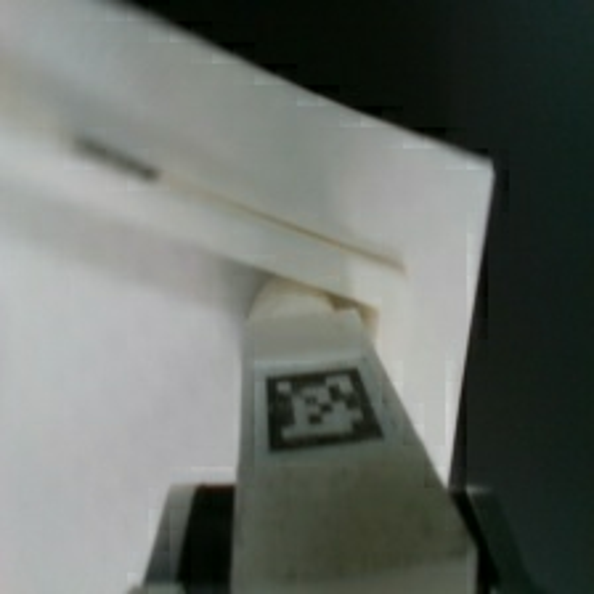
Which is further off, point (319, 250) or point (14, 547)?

Point (14, 547).

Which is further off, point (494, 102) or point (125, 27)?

Point (494, 102).

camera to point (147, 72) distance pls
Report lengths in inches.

About 4.1 inches.

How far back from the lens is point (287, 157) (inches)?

About 4.3 inches.

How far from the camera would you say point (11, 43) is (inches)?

About 4.0 inches.

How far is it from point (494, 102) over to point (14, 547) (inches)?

About 7.2 inches.

